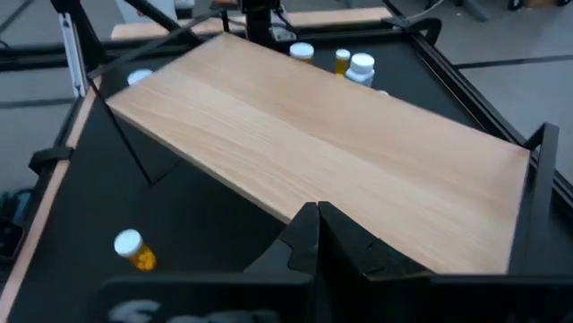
Give me the position of the white bottle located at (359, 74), taking the gripper's closed fingertip point as the reference, in centimeters along the camera axes (x right, y down, z forward).
(11.4, -17.2, 39.5)

